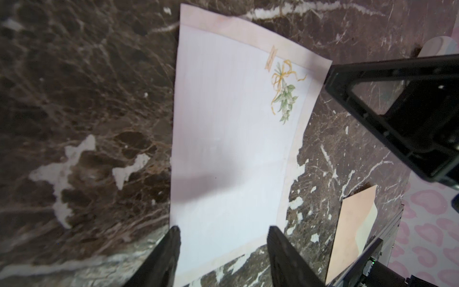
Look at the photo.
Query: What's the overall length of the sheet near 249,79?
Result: About 17.6 centimeters
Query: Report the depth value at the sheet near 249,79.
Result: About 11.3 centimeters
